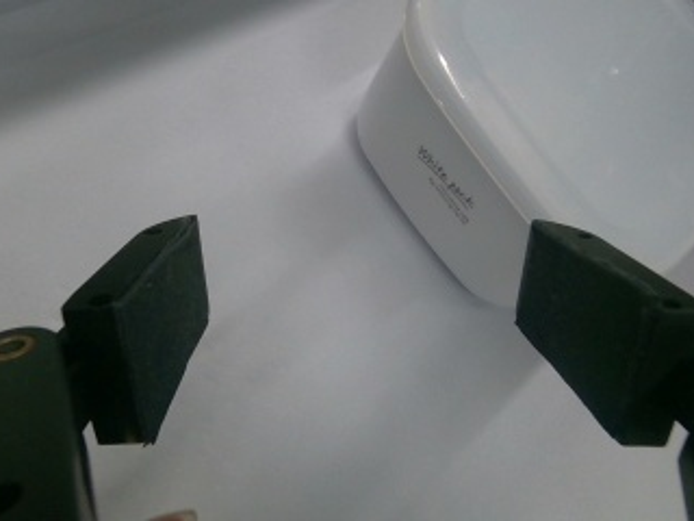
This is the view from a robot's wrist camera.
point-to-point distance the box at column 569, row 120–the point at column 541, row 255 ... 60 mm.
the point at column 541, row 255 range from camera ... 101 mm.
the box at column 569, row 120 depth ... 139 mm.
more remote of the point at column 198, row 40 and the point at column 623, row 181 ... The point at column 198, row 40.
